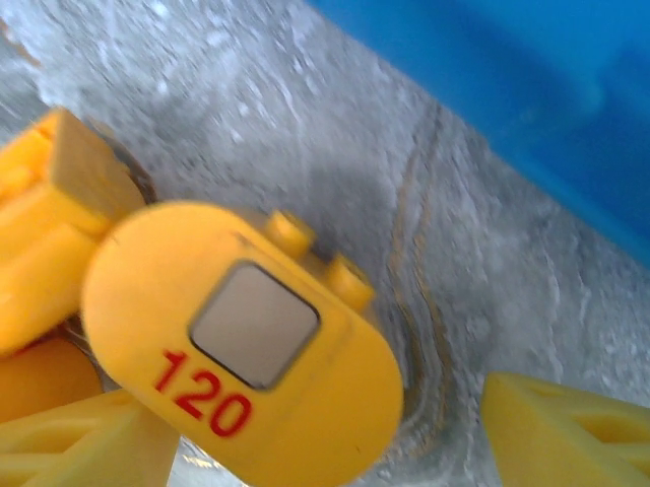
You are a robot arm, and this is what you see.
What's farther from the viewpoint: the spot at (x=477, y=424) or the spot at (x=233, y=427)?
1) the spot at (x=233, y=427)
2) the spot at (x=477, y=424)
2
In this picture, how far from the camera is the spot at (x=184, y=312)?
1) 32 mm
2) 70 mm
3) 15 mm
2
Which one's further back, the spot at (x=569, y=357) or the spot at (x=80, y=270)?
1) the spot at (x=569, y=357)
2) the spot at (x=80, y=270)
1
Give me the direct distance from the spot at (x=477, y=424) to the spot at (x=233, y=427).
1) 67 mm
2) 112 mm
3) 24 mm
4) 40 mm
1
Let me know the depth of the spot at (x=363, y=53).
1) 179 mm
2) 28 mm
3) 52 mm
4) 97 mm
4
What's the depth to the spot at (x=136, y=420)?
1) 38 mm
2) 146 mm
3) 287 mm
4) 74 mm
4
